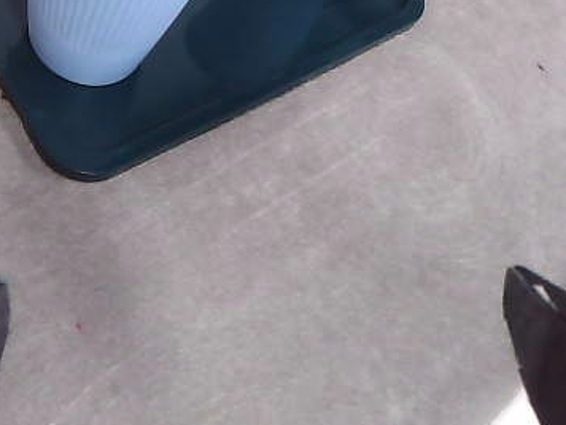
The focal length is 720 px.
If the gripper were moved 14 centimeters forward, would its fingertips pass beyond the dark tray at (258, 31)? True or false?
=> False
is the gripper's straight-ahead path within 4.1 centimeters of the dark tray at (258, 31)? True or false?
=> True
